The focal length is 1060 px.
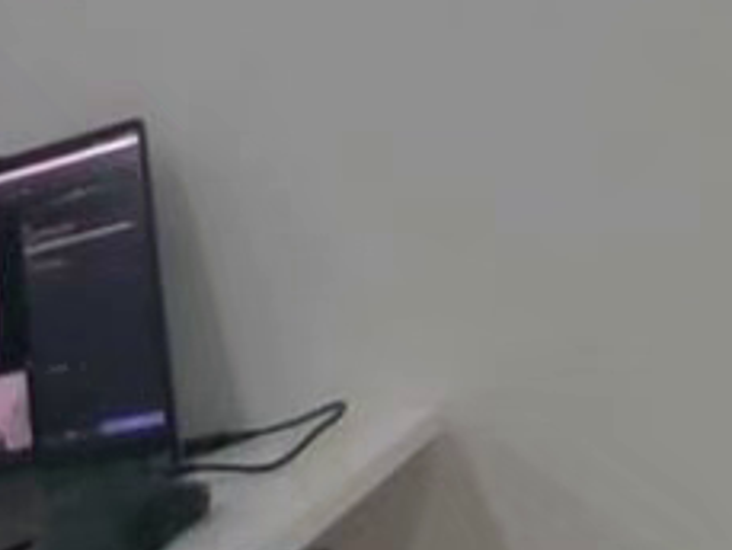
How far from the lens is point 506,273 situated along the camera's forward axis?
72.5 centimetres

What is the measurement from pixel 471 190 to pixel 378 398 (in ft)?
0.543

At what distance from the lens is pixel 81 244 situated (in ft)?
2.628

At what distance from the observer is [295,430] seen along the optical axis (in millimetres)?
748

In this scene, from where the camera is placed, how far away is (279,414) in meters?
0.798

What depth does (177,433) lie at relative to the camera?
2.496ft

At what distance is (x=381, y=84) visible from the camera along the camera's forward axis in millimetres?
746

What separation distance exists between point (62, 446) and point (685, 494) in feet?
1.461

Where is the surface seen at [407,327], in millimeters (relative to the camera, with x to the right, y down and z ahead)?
(32, 38, 755)

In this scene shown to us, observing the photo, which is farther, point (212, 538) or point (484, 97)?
point (484, 97)

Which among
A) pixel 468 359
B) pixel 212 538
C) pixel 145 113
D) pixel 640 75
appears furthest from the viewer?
pixel 145 113

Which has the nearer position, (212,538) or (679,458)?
(212,538)

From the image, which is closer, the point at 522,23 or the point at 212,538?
the point at 212,538

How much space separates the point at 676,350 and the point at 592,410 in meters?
0.072

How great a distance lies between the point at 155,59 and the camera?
80.8 centimetres

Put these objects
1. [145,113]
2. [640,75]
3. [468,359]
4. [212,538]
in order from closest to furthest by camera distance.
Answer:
1. [212,538]
2. [640,75]
3. [468,359]
4. [145,113]

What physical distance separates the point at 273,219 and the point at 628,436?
29.9 cm

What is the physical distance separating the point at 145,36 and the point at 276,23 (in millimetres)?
106

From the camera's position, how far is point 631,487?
70.7 centimetres

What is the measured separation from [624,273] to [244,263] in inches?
11.08

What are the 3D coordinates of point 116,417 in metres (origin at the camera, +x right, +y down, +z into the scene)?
(-0.174, 0.102, 0.773)

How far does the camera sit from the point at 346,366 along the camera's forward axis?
775mm

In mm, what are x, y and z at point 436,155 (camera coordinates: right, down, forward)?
(51, -83, 736)
